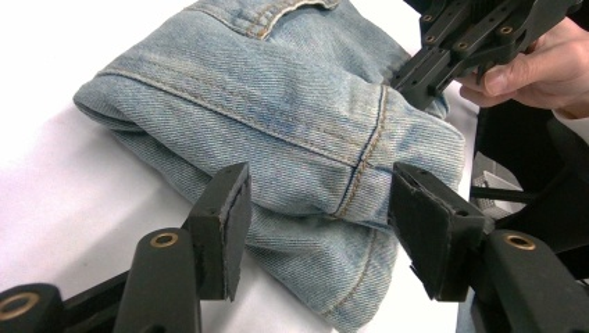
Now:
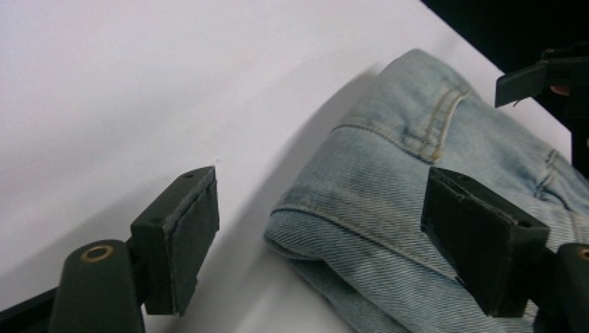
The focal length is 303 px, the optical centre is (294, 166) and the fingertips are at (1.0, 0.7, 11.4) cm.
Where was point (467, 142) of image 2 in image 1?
[310, 37]
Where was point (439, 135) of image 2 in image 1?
[271, 17]
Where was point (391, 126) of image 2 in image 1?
[224, 9]
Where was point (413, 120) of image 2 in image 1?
[249, 5]
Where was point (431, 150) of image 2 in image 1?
[258, 29]
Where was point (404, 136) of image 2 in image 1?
[236, 18]
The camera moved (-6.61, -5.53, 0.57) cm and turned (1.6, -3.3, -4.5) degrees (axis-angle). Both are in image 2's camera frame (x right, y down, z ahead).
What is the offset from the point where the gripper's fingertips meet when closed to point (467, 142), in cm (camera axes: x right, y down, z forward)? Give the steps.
Match in image 1: (310, 37)
Lens distortion: small
Corrected for the turn = (310, 37) rotated by (-1.6, 3.3, 4.5) degrees = (337, 48)
Shift in x = 337 − 467 = -130 px
Pixels from centre = 337 − 294 = 43 px
Depth = (focal length × move right − pixels from centre × move ahead) / shift = (303 × (-6.61) − 43 × 0.57) / (-130) = (-2002.83 − 24.51) / (-130) = -2027.34 / (-130) = 15.6 cm
Right of the camera = (x − centre x) × depth / focal length = (467 − 294) × 15.6 / 303 = 8.9 cm
Down from the camera = (y − centre y) × depth / focal length = (142 − 166) × 15.6 / 303 = -1.2 cm
From the fingertips = (right, down, depth) − fingertips = (8.9, -1.2, 15.6) − (1.0, 0.7, 11.4) = (7.9, -1.9, 4.2) cm
If I closed now, would that point be between the fingertips? no
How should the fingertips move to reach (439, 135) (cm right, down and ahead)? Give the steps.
Match in image 1: (271, 17)
Lens distortion: small
Corrected for the turn = (271, 17) rotated by (-1.6, 3.3, 4.5) degrees = (300, 27)
Shift in x = 300 − 439 = -139 px
Pixels from centre = 300 − 294 = 6 px
Depth = (focal length × move right − pixels from centre × move ahead) / shift = (303 × (-6.61) − 6 × 0.57) / (-139) = (-2002.83 − 3.42) / (-139) = -2006.25 / (-139) = 14.4 cm
Right of the camera = (x − centre x) × depth / focal length = (439 − 294) × 14.4 / 303 = 6.9 cm
Down from the camera = (y − centre y) × depth / focal length = (135 − 166) × 14.4 / 303 = -1.5 cm
From the fingertips = (right, down, depth) − fingertips = (6.9, -1.5, 14.4) − (1.0, 0.7, 11.4) = (5.9, -2.2, 3.0) cm
If I closed now, would that point be between the fingertips? no
